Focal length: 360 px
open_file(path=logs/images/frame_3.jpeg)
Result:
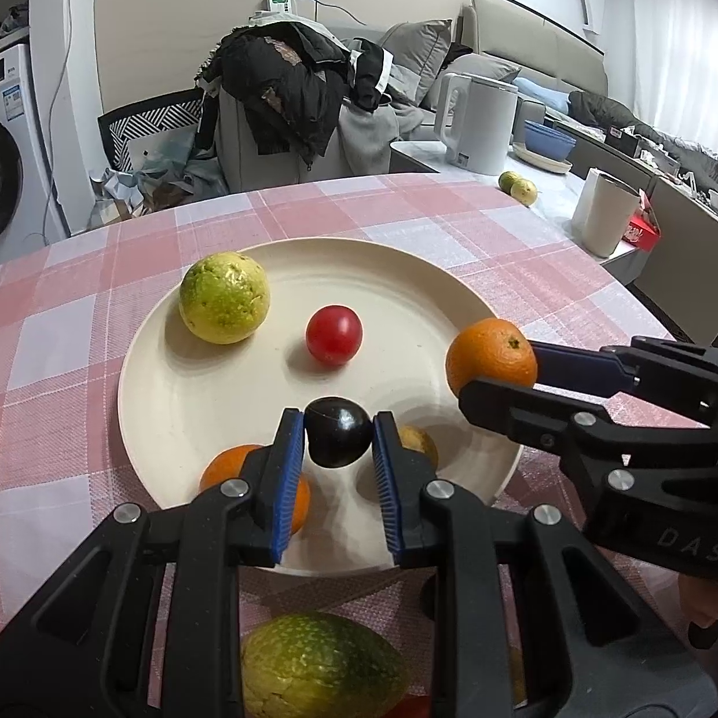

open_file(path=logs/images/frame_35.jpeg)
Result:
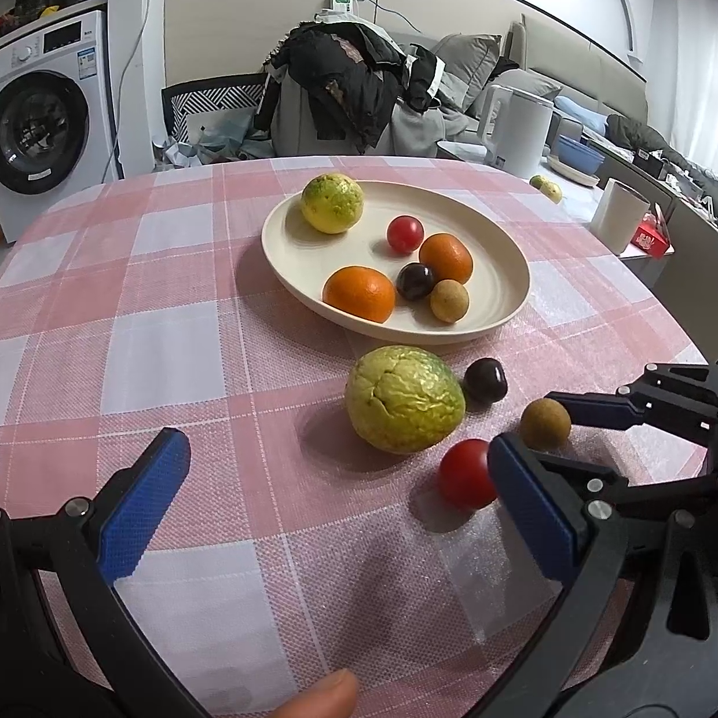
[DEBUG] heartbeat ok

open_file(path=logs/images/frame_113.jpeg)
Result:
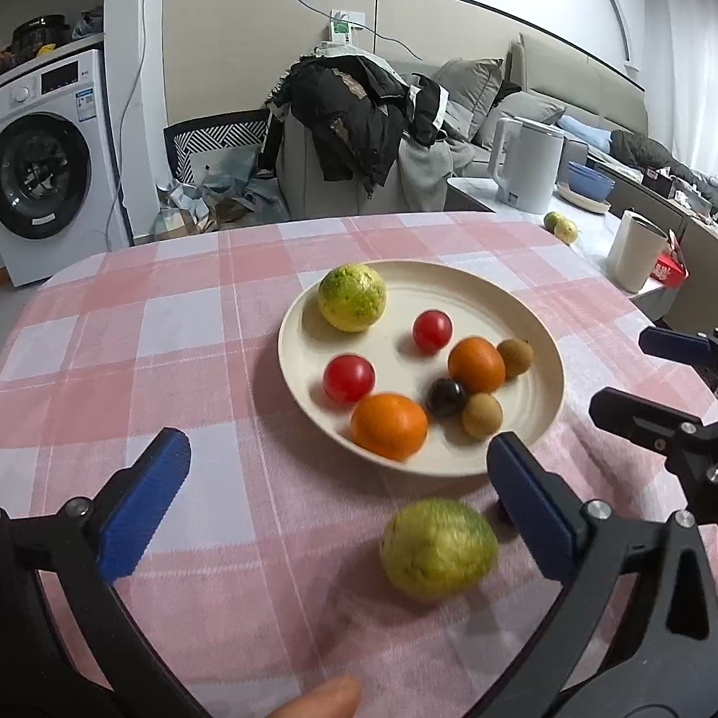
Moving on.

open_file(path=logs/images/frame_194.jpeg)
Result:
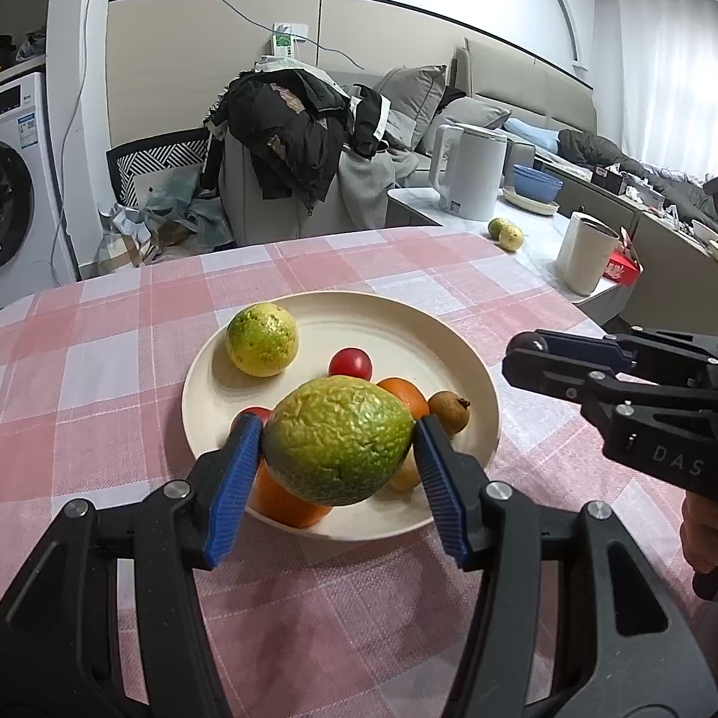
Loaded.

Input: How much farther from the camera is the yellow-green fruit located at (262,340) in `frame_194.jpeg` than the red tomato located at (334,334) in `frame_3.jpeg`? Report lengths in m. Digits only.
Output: 0.043
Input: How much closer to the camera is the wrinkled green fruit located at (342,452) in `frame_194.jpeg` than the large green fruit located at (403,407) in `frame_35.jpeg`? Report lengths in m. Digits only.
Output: 0.034
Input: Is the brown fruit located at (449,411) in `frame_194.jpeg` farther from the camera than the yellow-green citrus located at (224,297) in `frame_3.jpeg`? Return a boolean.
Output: True
